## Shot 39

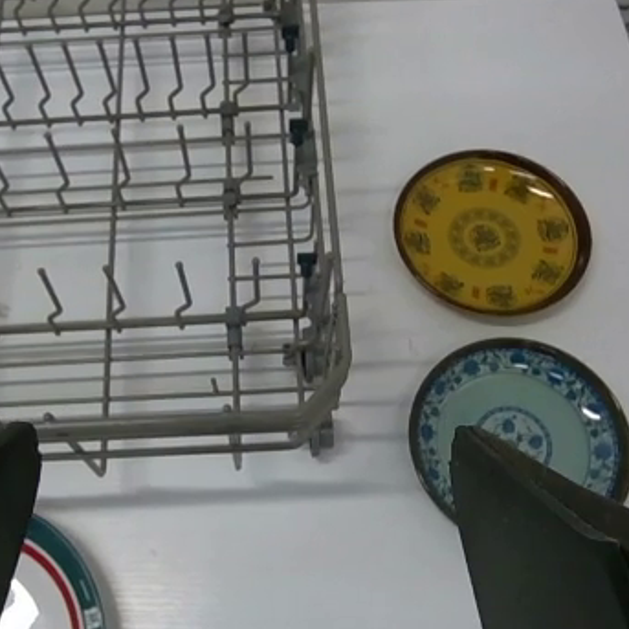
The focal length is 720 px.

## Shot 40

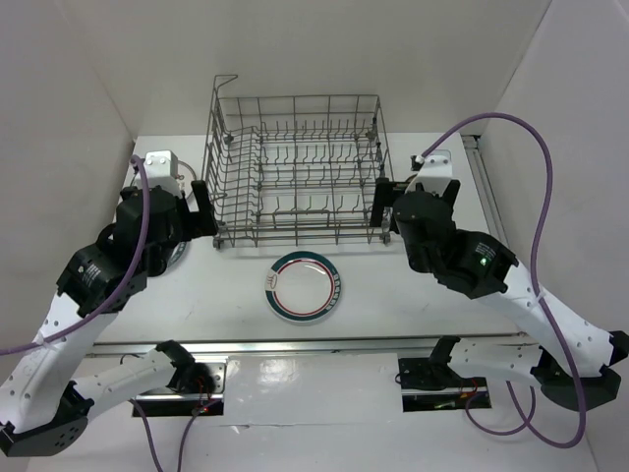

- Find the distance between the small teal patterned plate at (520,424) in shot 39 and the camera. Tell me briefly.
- About 50.5cm.
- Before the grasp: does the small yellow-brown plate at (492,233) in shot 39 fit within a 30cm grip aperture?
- Yes
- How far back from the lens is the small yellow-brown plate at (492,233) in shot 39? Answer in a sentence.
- The camera is 56.9cm from the small yellow-brown plate at (492,233) in shot 39.
